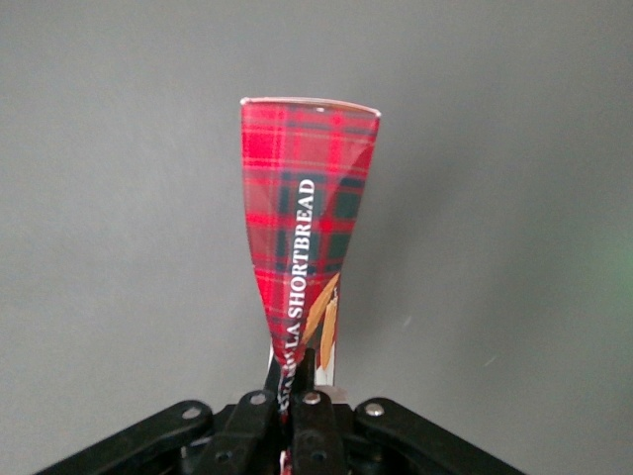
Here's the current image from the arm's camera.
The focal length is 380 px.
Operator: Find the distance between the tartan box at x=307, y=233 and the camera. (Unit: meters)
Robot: 0.117 meters.
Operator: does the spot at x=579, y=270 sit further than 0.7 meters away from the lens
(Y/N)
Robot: N.
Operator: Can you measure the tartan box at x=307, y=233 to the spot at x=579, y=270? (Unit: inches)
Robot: 16.7 inches.
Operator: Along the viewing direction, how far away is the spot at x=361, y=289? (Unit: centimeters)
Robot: 38.8 centimeters.
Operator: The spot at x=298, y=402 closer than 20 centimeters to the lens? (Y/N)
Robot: Y.
